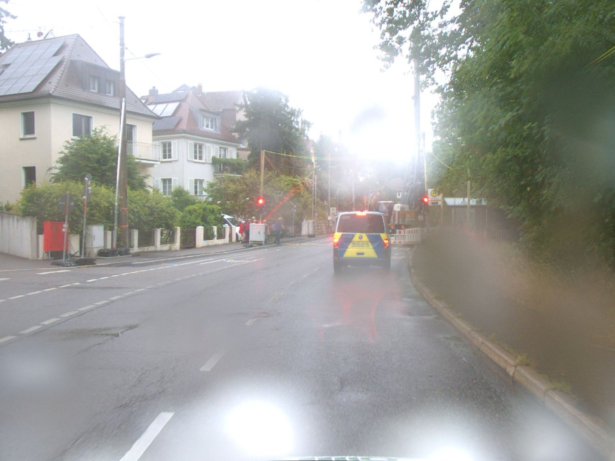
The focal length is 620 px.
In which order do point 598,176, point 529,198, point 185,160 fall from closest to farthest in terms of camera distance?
point 598,176
point 529,198
point 185,160

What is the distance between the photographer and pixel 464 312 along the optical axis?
32.5 ft

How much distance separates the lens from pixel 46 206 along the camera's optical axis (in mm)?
22019

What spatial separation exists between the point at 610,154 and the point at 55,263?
55.0 feet

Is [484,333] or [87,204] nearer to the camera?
[484,333]

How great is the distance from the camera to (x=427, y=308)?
11.6 m

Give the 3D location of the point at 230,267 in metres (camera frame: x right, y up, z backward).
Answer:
(-2.64, -1.21, -21.18)

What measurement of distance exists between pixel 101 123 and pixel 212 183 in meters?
10.7

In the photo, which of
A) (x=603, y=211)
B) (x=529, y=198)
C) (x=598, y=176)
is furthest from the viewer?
(x=529, y=198)

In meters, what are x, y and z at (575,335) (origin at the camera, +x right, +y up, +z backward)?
(3.47, -1.29, -7.99)

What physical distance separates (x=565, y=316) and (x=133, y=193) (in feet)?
73.9

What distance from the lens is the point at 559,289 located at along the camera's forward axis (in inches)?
390

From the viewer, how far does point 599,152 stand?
30.1ft

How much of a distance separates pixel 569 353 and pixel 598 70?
340cm

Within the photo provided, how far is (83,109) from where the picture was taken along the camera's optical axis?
37303mm

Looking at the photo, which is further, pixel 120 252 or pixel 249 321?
pixel 120 252

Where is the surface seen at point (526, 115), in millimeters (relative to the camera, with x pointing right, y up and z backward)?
(3242, 1626, -9117)

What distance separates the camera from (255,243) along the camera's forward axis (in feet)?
135

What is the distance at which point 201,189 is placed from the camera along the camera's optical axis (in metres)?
55.8

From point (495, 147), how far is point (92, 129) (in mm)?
29483

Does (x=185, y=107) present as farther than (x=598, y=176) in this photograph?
Yes

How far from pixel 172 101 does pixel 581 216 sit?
49.9 m

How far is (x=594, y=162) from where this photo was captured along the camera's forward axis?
9.16 metres
